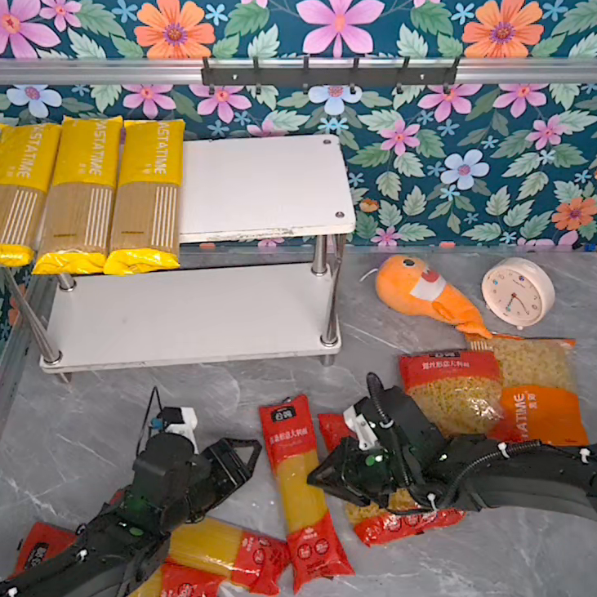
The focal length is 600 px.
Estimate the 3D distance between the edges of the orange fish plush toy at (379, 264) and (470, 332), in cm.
19.9
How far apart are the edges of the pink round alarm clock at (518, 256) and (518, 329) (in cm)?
14.0
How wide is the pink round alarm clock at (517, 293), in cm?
13.1
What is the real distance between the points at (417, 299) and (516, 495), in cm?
49.8
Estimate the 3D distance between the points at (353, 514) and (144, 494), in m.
0.333
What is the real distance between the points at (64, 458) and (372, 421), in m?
0.527
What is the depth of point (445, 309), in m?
1.070
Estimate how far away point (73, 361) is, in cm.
99.2
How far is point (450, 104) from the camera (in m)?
1.019
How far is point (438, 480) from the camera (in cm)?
68.6
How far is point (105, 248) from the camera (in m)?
0.734
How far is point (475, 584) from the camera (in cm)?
83.0
